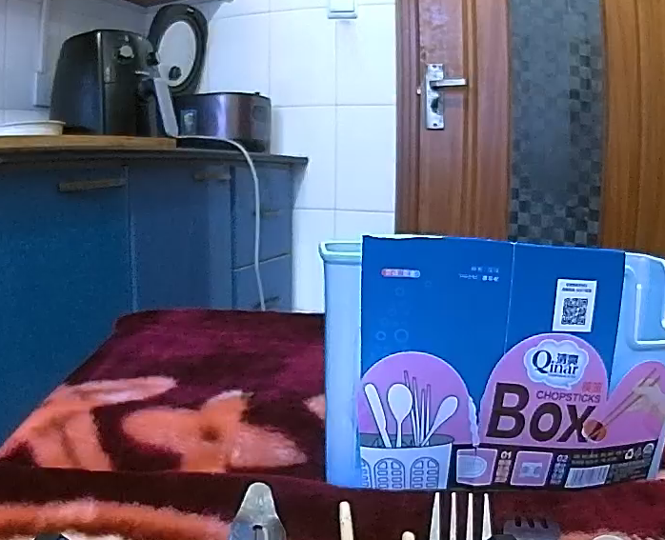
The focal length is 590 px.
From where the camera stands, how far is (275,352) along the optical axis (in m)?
0.457

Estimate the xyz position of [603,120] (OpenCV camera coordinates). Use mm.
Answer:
(710, -418, 1408)

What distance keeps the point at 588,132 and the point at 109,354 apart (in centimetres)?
137.4

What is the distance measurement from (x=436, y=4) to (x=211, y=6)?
2.205 ft

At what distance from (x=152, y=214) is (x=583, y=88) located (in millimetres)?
1124

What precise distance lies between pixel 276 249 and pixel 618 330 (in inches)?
53.17

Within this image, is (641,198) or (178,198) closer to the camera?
(178,198)

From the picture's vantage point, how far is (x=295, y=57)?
1.625m

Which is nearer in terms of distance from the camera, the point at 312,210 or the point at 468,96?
the point at 468,96

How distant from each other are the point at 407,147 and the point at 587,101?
19.94 inches

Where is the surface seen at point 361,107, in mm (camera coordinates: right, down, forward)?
(85, -456, 1600)

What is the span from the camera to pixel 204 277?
1.203 meters

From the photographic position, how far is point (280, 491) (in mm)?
250

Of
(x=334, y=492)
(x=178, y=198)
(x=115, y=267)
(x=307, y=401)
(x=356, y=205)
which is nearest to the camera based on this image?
(x=334, y=492)

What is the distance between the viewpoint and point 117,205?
91.0cm

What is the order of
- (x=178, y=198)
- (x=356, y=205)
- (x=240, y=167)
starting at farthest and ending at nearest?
1. (x=356, y=205)
2. (x=240, y=167)
3. (x=178, y=198)

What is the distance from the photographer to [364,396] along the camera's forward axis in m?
0.258

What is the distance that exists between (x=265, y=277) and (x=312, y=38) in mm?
707

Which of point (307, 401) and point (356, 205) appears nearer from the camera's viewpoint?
point (307, 401)

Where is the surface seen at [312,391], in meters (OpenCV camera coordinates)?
(-0.013, 0.080, 0.382)

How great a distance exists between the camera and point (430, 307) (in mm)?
250

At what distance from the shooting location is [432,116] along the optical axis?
5.005 feet

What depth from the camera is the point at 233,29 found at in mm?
1660
